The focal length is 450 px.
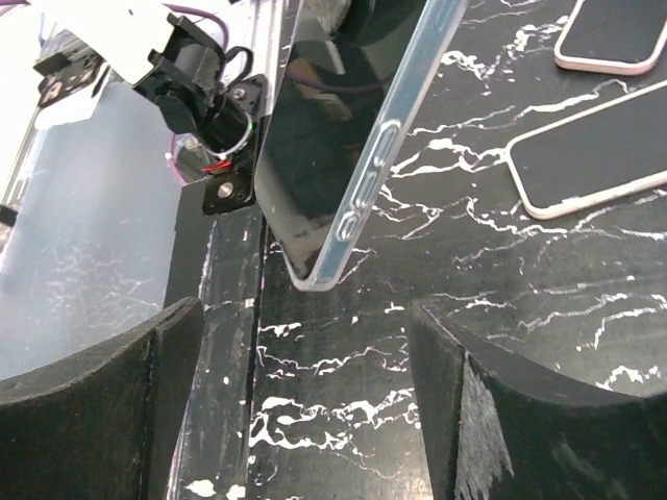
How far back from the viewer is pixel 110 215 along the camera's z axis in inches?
23.98

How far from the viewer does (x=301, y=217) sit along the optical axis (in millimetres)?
157

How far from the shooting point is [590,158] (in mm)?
337

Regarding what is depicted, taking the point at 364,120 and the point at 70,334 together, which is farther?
the point at 70,334

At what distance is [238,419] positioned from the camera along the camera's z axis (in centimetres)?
38.7

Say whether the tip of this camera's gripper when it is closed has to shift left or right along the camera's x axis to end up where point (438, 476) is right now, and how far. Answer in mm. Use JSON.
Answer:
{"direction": "right", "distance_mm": 36}

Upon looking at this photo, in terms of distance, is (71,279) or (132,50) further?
(71,279)

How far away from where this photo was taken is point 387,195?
1.373 ft

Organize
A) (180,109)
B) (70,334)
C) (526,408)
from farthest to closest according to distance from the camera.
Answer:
(70,334)
(180,109)
(526,408)

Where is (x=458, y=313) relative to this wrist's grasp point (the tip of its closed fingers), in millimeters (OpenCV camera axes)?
(104, 29, 194)

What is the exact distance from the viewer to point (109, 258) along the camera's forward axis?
56.7 cm

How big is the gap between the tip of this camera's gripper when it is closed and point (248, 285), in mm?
308

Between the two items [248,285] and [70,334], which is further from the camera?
[70,334]

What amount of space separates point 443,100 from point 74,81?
0.723m

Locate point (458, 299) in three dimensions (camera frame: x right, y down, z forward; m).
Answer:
(0.095, 0.038, 0.347)

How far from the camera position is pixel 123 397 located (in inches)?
3.46

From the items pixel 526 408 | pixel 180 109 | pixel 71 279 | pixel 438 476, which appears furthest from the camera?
pixel 71 279

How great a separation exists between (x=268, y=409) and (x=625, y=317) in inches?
10.81

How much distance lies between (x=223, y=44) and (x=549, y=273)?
1.782 ft

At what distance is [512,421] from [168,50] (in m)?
0.455

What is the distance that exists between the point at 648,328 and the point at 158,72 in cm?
43.8

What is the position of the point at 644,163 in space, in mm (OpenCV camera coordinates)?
(219, -61, 319)

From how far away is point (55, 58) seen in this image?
2.901 feet

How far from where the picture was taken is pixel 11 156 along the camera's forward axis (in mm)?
827

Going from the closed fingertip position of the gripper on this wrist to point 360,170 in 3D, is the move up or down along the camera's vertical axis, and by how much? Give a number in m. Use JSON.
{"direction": "up", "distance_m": 0.042}

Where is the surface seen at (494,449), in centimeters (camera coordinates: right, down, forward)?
(2.6, 3.3, 7.3)

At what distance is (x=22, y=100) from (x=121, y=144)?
0.428 m
